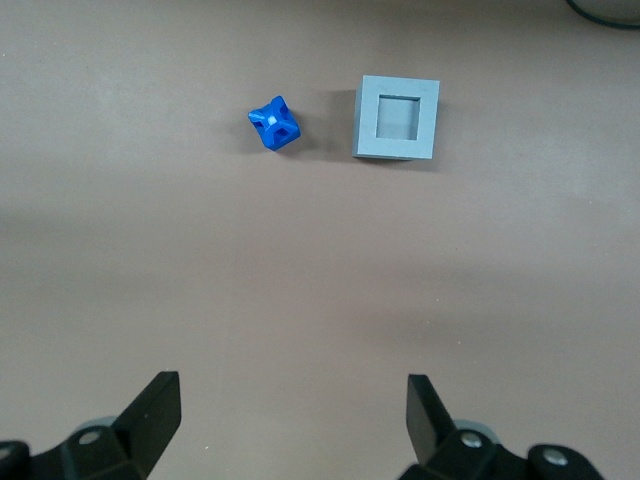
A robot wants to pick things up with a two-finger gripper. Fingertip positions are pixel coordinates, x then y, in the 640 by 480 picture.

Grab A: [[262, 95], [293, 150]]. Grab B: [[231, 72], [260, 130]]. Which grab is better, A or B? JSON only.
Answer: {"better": "A", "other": "finger_hits_object"}

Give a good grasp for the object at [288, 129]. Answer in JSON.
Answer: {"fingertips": [[252, 138], [299, 111]]}

